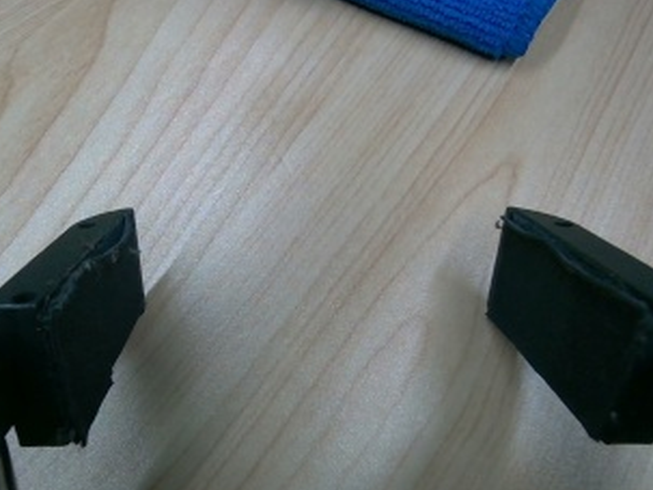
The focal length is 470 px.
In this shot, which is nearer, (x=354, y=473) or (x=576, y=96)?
(x=354, y=473)

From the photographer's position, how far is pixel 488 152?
0.12m

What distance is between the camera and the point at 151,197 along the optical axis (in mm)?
110

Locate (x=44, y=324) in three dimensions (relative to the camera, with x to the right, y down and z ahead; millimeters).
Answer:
(-37, 10, 57)

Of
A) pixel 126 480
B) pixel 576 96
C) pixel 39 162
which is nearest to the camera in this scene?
pixel 126 480

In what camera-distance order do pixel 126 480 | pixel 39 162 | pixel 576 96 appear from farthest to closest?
pixel 576 96 > pixel 39 162 > pixel 126 480

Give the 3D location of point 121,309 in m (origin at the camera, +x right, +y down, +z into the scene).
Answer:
(-0.036, 0.011, 0.079)

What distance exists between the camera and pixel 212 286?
10.2 cm

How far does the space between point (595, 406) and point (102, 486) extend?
0.279 ft

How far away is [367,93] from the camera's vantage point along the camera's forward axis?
12.9cm

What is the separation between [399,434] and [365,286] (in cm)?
3.1

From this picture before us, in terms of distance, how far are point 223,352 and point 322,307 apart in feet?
0.08

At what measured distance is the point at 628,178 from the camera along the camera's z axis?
123 mm

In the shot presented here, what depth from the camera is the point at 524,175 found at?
121 mm

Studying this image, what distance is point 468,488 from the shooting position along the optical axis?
8.9 cm

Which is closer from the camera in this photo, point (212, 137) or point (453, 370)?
point (453, 370)

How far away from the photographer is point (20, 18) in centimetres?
13.3

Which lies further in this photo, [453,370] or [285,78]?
[285,78]

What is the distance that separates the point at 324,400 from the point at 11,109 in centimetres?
11.1

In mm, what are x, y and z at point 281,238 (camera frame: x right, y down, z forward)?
(-11, -1, 108)

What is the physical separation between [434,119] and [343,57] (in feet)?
0.10

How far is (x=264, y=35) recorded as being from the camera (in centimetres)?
13.6

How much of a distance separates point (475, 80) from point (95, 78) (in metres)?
0.10
